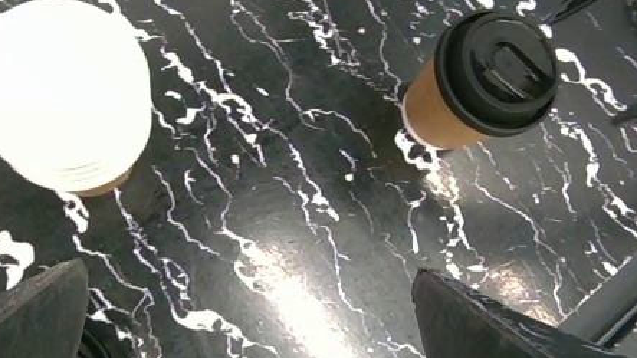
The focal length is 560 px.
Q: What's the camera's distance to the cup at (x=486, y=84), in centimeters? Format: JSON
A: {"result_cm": 35.9}
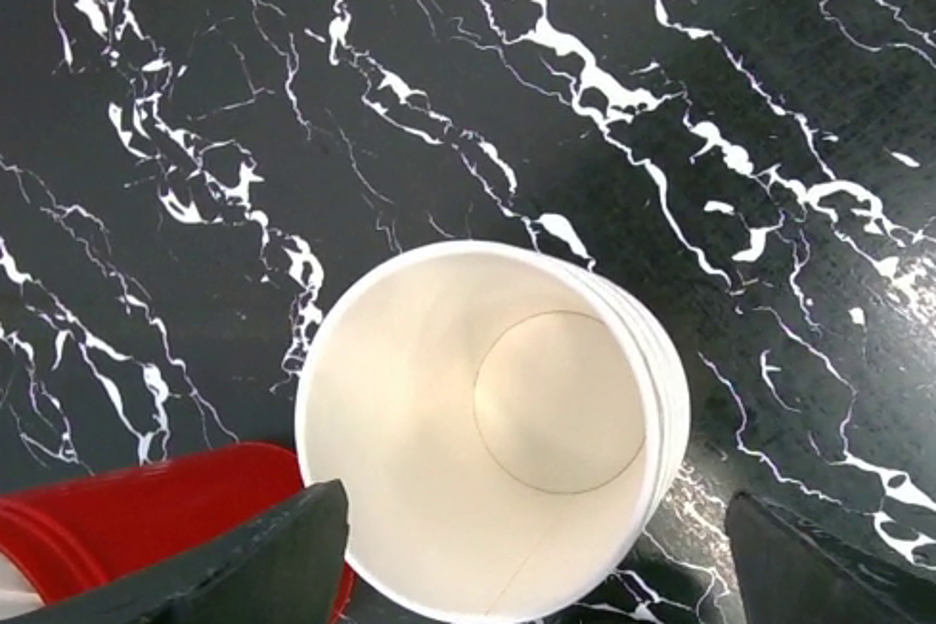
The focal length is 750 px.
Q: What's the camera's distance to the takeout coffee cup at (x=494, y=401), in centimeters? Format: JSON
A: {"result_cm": 25.4}
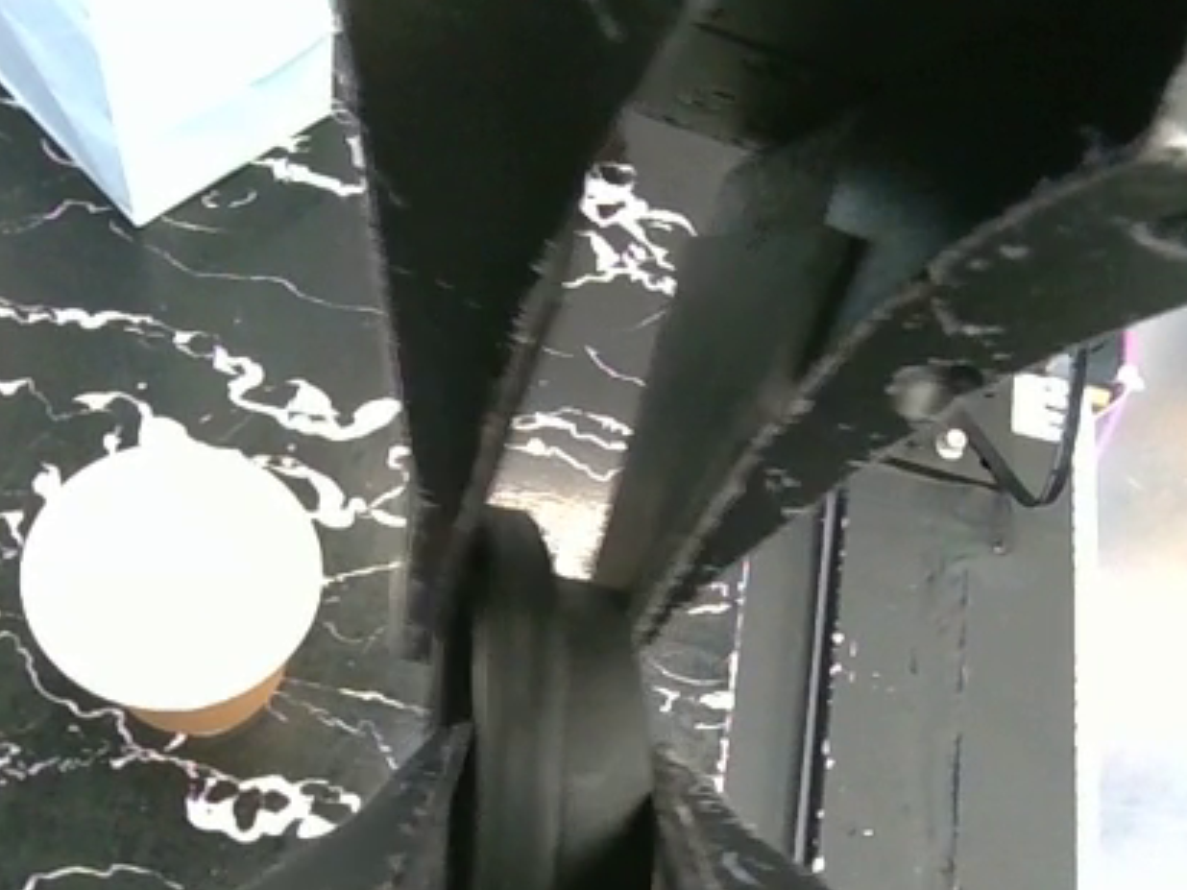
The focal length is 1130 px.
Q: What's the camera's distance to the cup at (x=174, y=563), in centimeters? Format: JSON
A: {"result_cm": 34.8}
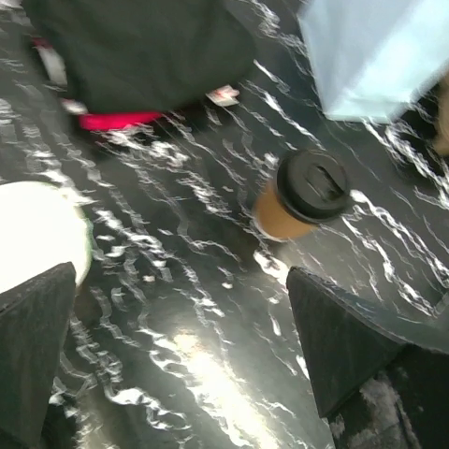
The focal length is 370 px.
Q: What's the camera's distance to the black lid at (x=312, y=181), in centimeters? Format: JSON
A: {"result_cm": 36.8}
